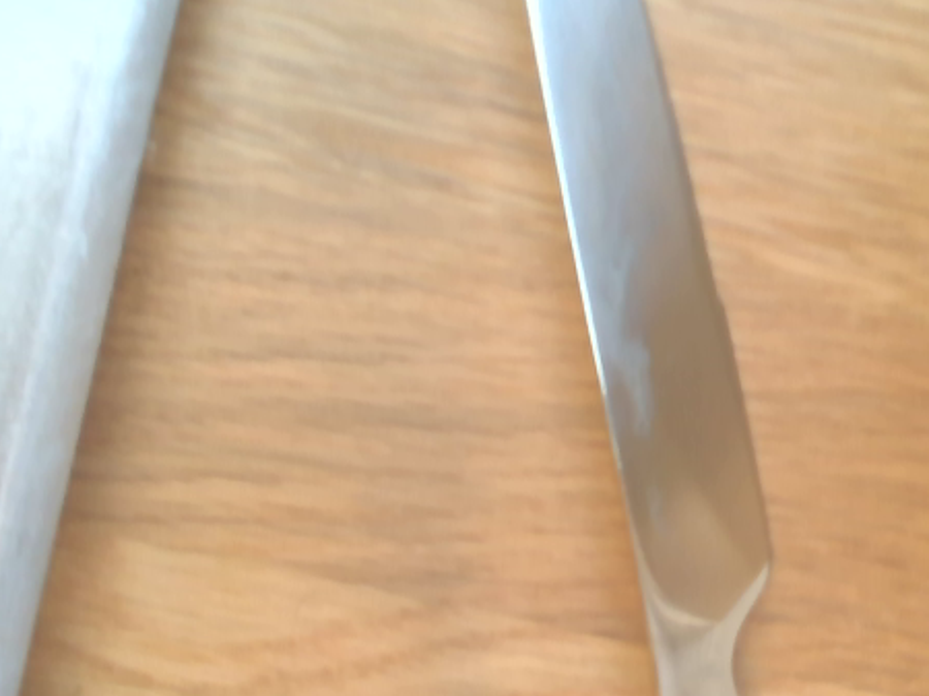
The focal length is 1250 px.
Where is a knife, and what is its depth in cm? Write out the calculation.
Pixel: (682, 443)
Edges: (618, 460), (750, 436)
Size in the image = √((750 − 618)² + (460 − 436)²) = 134 px
Real size ≈ 1.7 cm
Distance from the camera = focal length × real size / size in the image = 1250 × 1.7 / 134 = 15.9 cm
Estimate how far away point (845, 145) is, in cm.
15.7
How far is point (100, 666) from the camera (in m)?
0.155
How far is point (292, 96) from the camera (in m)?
0.154
